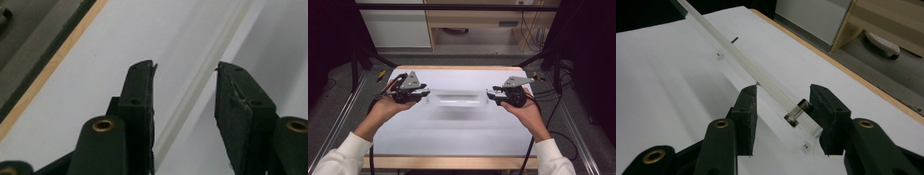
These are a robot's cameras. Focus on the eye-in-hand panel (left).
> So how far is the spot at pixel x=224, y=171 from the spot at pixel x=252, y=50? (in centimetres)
My estimate is 15.1 centimetres.
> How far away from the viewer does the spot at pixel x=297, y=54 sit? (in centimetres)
I'd say 30.5 centimetres.
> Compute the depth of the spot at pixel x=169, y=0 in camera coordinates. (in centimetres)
It's about 41.9 centimetres away.
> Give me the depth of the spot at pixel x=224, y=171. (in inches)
About 11.1 inches.
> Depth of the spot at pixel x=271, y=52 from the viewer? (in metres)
I'd say 0.319 metres.
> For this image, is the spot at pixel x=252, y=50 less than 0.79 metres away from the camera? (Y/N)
Y
